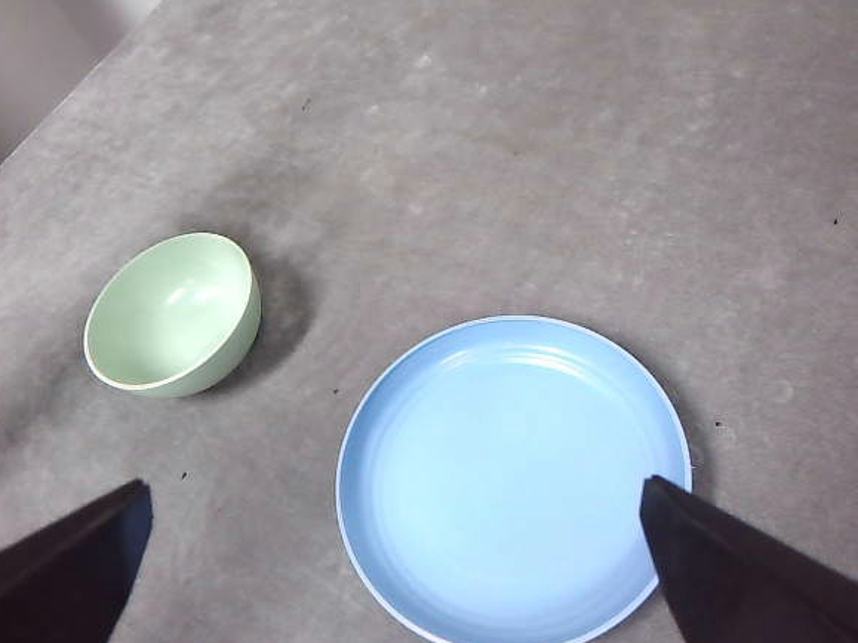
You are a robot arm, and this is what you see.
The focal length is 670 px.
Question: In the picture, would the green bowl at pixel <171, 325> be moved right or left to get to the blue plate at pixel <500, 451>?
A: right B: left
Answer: A

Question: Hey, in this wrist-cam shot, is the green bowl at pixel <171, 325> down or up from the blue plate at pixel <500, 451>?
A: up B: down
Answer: A

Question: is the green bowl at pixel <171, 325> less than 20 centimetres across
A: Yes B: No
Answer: A

